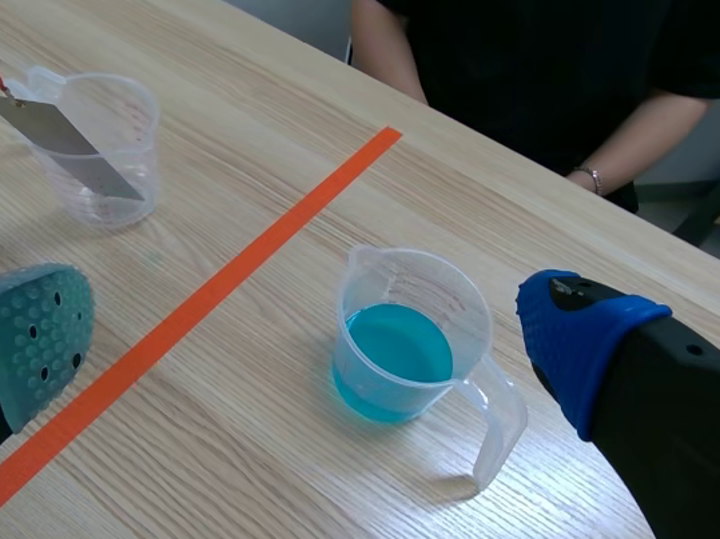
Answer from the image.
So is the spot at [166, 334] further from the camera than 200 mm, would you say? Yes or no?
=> Yes
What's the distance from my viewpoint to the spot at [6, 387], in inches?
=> 3.4 in
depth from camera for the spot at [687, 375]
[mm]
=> 71 mm
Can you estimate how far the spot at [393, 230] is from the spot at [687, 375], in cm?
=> 38.7 cm
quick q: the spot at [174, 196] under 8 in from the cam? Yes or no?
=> No
